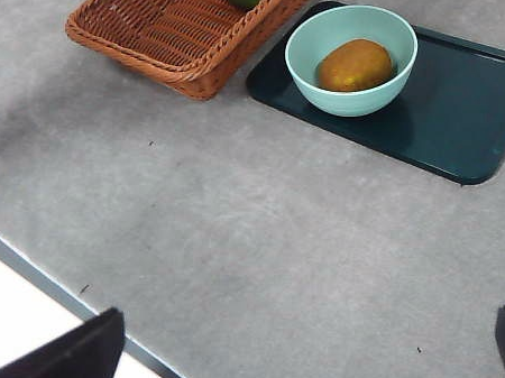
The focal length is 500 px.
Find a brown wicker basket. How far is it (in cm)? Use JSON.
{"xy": [166, 24], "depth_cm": 59.1}
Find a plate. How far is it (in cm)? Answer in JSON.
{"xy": [469, 102], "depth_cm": 47.8}
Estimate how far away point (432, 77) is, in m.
0.502
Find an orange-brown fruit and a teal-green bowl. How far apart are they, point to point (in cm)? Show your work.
Orange-brown fruit: pixel (355, 65), depth ≈ 46.3 cm
Teal-green bowl: pixel (306, 51), depth ≈ 49.2 cm
Gap across the image ≈ 4.9 cm
Depth gap = 49.2 − 46.3 = 2.9 cm
Straight-line distance = √(gap across the image² + depth gap²) = √(4.9² + 2.9²) = 5.7 cm
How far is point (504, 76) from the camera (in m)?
0.490
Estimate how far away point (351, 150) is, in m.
0.470
